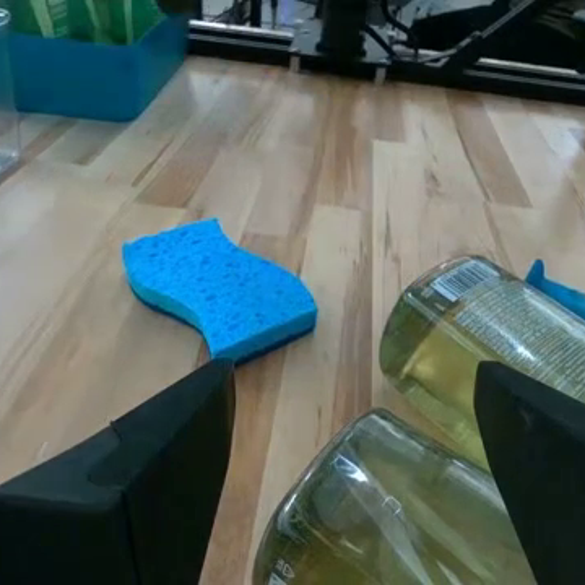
In 'from the camera, the light-blue sponge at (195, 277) is on the ___ of the bottle at (470, 317)', which option is correct, right or left?
Left.
If the robot shifts sideways to the camera's left, does it go away from or toward the bottle at (470, 317)?
Away from.
Judging by the camera image, is 'the gripper is not to the left of the light-blue sponge' false or true?
True.
